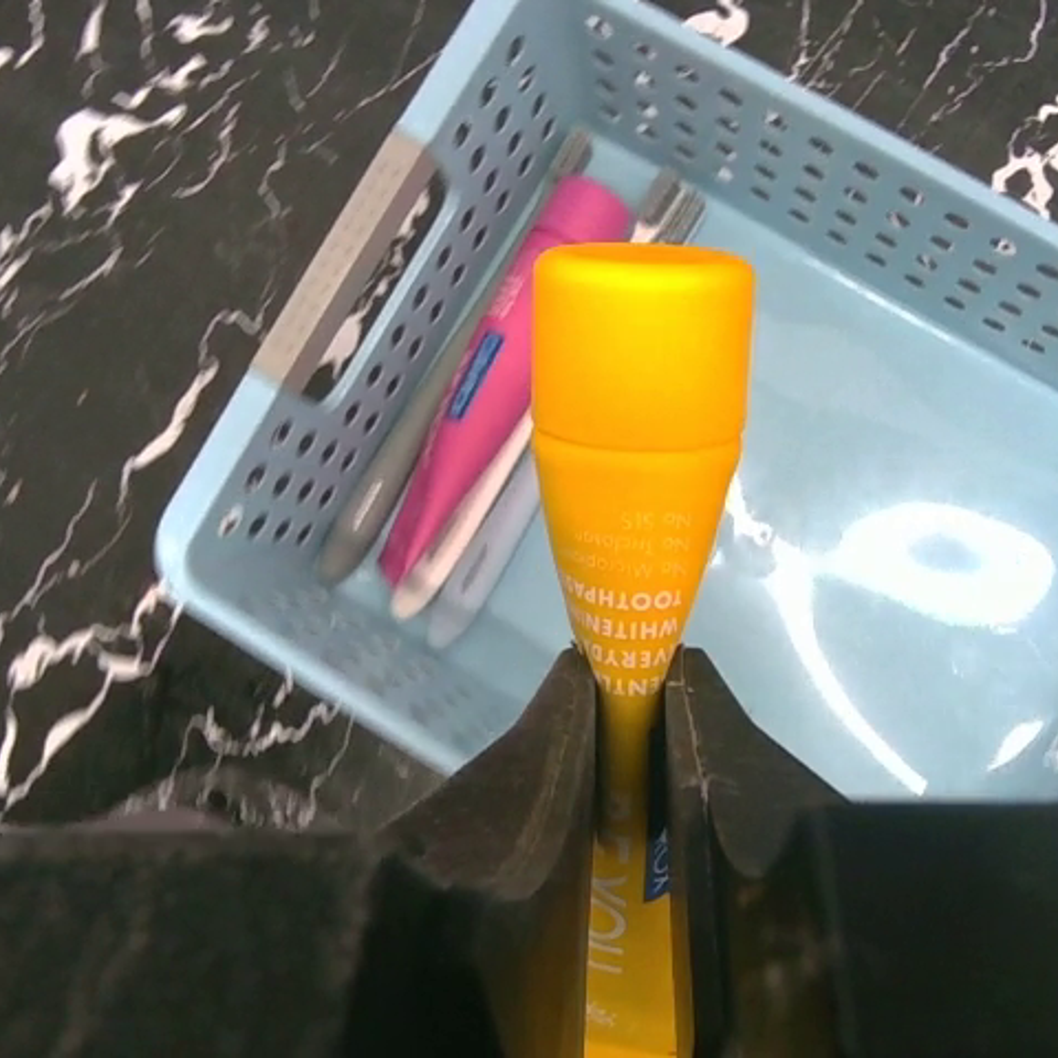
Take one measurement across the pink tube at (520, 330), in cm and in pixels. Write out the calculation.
Actual span ≈ 14.9 cm
Edge pixels: (382, 571), (603, 187)
Apparent span = √((603 − 382)² + (571 − 187)²) = 443 px
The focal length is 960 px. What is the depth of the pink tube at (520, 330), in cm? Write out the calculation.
Depth = focal length × actual span ÷ apparent span = 960 × 14.9 ÷ 443 = 32.3 cm
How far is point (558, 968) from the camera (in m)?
0.076
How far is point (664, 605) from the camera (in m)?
0.124
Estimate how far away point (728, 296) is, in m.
0.115
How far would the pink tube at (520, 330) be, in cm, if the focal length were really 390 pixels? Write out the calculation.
Depth = focal length × actual span ÷ apparent span = 390 × 14.9 ÷ 443 = 13.1 cm
